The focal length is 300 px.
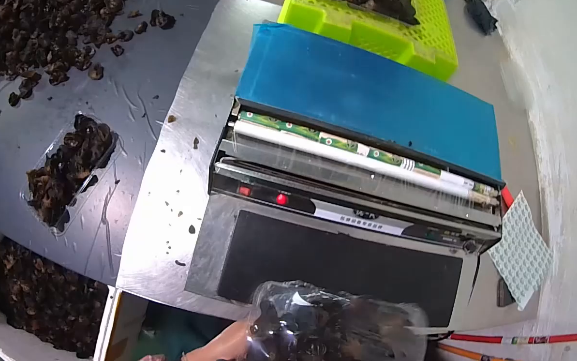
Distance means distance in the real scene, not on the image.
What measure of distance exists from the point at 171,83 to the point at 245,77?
247mm

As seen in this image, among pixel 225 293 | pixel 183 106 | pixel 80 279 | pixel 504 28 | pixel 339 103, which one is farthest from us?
pixel 504 28

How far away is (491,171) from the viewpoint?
1.470 feet

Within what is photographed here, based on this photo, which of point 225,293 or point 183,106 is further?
point 183,106

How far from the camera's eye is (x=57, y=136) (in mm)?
469

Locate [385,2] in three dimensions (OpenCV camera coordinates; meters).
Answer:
(0.193, -0.334, 0.475)

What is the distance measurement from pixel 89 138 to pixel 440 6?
0.841m

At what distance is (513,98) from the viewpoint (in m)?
0.764

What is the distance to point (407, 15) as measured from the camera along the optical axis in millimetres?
486

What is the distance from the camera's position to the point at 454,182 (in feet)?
1.394

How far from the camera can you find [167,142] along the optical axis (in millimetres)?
533

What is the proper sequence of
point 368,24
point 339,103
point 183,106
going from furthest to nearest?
point 183,106 > point 368,24 > point 339,103

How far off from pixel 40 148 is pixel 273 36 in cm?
53.1

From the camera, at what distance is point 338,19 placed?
479 millimetres

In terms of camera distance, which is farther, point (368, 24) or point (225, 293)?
point (368, 24)

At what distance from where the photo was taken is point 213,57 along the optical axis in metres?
0.604

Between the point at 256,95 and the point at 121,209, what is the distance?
12.55 inches

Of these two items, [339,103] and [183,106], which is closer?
[339,103]

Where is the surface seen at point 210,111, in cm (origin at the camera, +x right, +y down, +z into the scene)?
(-15.5, -13.6, 56.6)

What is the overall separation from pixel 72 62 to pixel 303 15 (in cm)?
54.4

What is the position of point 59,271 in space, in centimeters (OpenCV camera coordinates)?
(-71.0, 30.7, 70.1)

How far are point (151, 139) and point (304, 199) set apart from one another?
0.324 m

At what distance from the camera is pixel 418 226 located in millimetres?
442
